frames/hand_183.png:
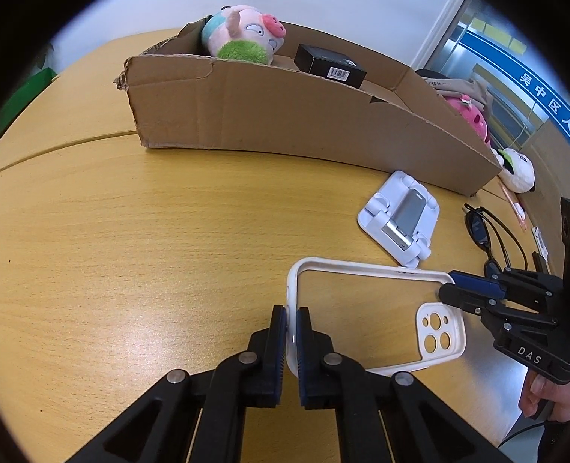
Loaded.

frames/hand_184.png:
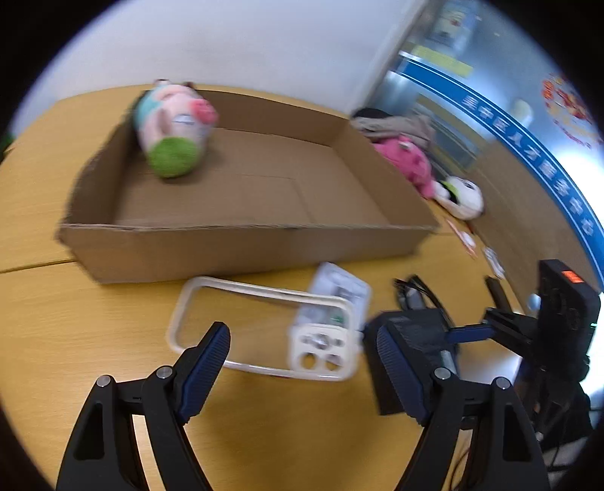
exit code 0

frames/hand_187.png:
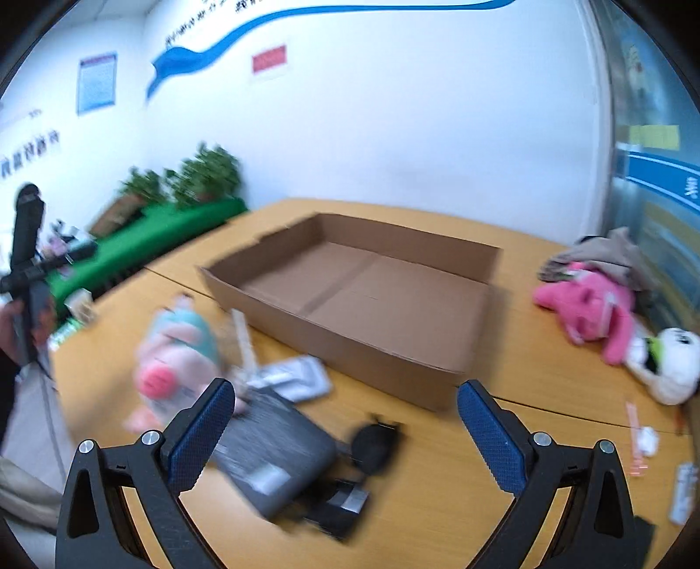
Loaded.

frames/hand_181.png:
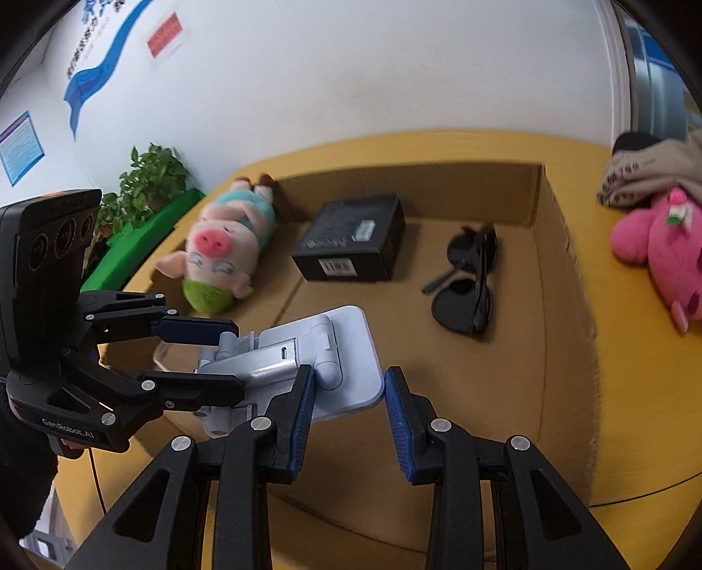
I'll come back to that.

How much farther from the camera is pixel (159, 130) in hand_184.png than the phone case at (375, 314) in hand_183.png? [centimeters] 5.8 centimetres.
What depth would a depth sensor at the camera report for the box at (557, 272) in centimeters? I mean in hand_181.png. Roughly 15.9 centimetres.
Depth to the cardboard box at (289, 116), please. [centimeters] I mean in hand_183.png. Roughly 15.3 centimetres.
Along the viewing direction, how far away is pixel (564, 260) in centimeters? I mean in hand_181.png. Roughly 14.5 centimetres.
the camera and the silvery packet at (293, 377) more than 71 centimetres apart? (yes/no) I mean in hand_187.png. No.
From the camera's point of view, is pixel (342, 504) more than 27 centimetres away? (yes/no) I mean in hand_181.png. No.
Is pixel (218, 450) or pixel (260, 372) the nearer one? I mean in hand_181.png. Pixel (218, 450).
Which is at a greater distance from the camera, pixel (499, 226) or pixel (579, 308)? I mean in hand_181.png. Pixel (499, 226).
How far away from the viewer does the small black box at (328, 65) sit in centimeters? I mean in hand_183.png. Roughly 29.5 centimetres.
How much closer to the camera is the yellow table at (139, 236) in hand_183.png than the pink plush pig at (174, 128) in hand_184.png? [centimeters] 7.7 centimetres.
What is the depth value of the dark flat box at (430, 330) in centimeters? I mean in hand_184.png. Roughly 20.6 centimetres.
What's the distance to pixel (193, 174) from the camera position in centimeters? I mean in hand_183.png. Roughly 16.5 centimetres.
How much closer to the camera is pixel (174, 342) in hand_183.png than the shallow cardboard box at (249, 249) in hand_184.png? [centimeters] 7.8 centimetres.
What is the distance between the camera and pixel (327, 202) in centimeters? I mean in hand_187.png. Roughly 109.9 centimetres.
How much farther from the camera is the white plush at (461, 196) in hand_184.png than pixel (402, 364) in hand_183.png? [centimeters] 43.9 centimetres.
